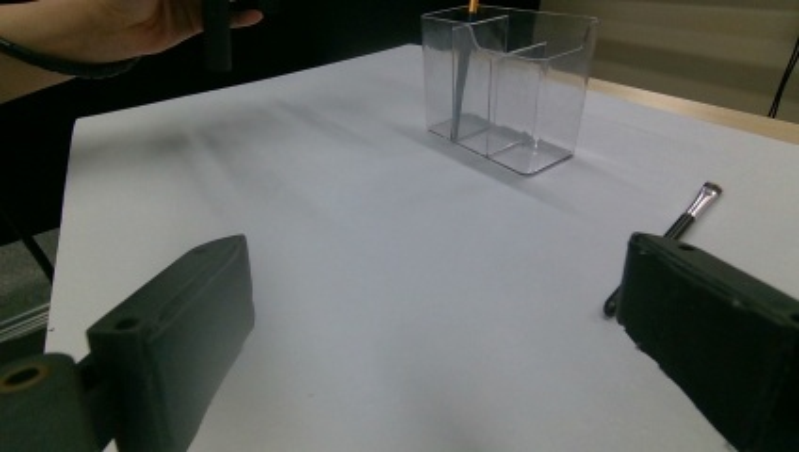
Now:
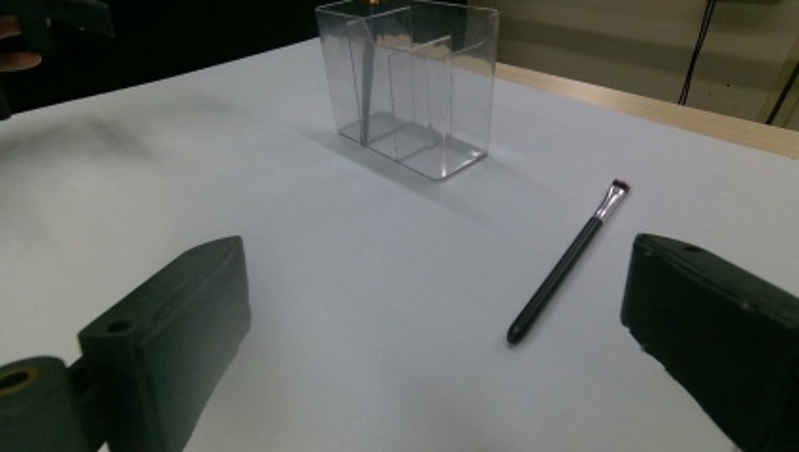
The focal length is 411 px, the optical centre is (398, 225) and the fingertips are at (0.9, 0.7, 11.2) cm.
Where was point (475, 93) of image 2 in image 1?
[567, 97]
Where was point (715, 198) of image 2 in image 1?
out of view
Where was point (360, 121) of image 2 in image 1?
[452, 119]
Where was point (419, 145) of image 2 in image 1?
[508, 144]
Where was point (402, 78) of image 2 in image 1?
[500, 79]
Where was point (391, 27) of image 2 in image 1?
[488, 34]
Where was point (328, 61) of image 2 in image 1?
[428, 63]
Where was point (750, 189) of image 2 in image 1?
out of view
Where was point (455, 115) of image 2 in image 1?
[544, 117]
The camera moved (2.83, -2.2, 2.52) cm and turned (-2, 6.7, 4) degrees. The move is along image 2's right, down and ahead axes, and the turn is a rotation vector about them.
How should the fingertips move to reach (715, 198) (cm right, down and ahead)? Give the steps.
In image 1: out of view, so can't triangulate
Depth ≈ 25.0 cm
Right of the camera ≈ 19.5 cm
Down from the camera ≈ -1.6 cm
Offset = (right, down, depth) - fingertips = (19.5, -1.6, 25.0) - (0.9, 0.7, 11.2) = (18.6, -2.3, 13.8) cm
Between the fingers? no
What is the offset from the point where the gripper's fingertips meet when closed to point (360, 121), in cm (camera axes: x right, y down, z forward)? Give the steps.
In image 1: (452, 119)
Lens distortion: small
Corrected for the turn = (452, 119) rotated by (2, -6.7, -4) degrees = (396, 103)
Disparity in x = 396 - 360 = 36 px
Pixels from centre = 396 - 398 = -2 px
Depth = (focal length · move right - pixels from centre · move ahead) / disparity = (411 · 2.83 - (-2) · 2.52) / 36 = (1163.13 - (-5.04)) / 36 = 1168.17 / 36 = 32.4 cm
Right of the camera = (x - centre x) · depth / focal length = (360 - 398) · 32.4 / 411 = -3.0 cm
Down from the camera = (y - centre y) · depth / focal length = (121 - 225) · 32.4 / 411 = -8.2 cm
Offset = (right, down, depth) - fingertips = (-3.0, -8.2, 32.4) - (0.9, 0.7, 11.2) = (-3.9, -8.9, 21.2) cm
Between the fingers? no
